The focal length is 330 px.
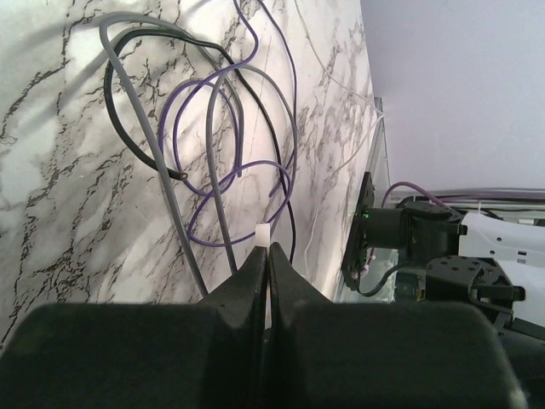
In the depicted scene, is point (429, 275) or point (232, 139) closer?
point (232, 139)

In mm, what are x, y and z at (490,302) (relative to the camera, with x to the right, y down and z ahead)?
(184, 82, 278)

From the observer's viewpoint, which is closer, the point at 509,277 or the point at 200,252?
the point at 200,252

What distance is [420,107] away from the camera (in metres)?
0.68

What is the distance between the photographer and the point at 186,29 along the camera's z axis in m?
0.17

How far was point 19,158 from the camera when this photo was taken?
105mm

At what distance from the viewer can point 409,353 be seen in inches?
1.20

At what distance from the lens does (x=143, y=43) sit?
148 mm

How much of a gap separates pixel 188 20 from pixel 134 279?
0.437 feet

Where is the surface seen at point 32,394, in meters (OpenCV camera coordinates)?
(-0.021, 0.016, 0.028)

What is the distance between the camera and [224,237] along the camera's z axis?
20.5 cm

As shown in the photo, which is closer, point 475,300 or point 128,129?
point 128,129

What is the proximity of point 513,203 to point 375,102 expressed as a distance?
42.2 cm

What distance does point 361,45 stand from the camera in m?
0.52

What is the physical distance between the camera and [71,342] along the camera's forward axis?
3.1cm

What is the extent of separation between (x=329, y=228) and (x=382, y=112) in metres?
0.42

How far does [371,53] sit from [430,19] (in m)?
0.11
